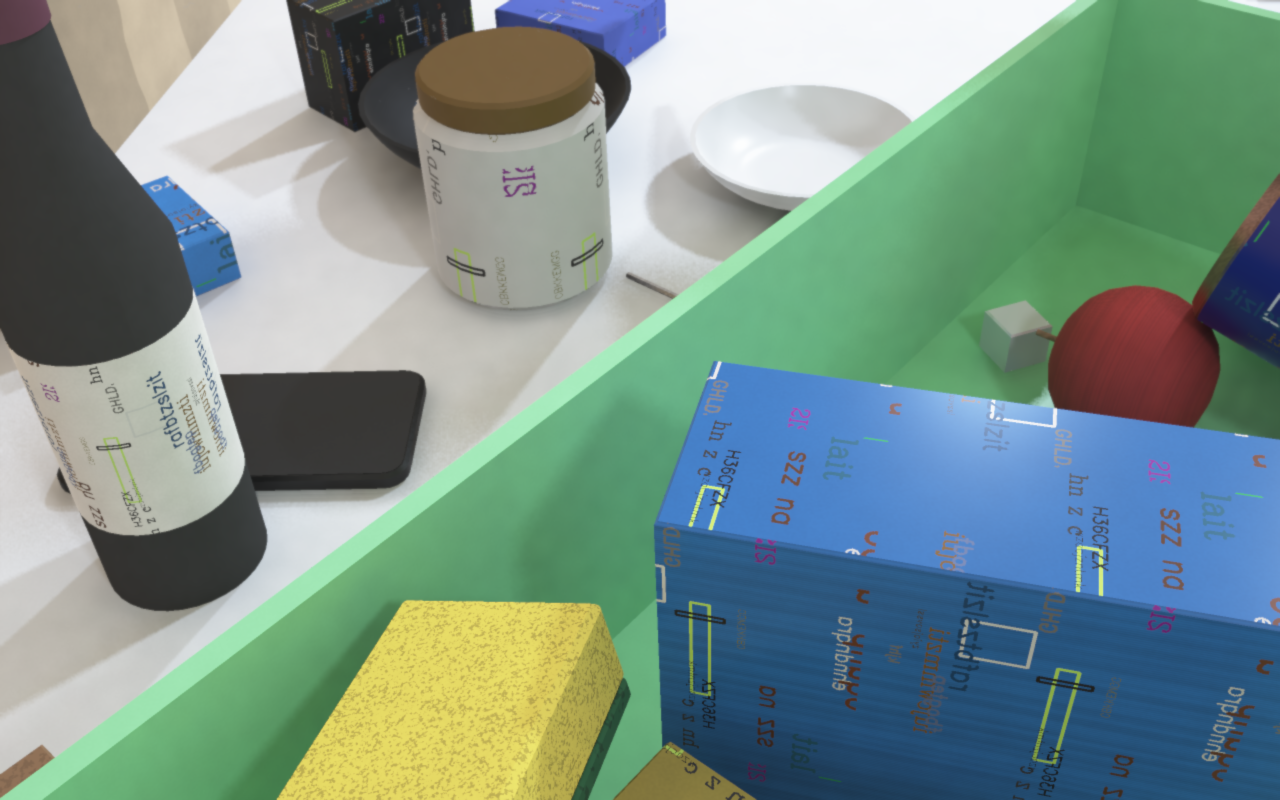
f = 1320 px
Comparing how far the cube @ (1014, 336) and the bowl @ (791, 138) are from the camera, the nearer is the cube.
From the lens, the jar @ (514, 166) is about 56.6 cm away.
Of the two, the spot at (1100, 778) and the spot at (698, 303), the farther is the spot at (698, 303).
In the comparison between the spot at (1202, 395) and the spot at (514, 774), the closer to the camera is the spot at (514, 774).
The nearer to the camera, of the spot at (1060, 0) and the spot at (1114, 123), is the spot at (1114, 123).
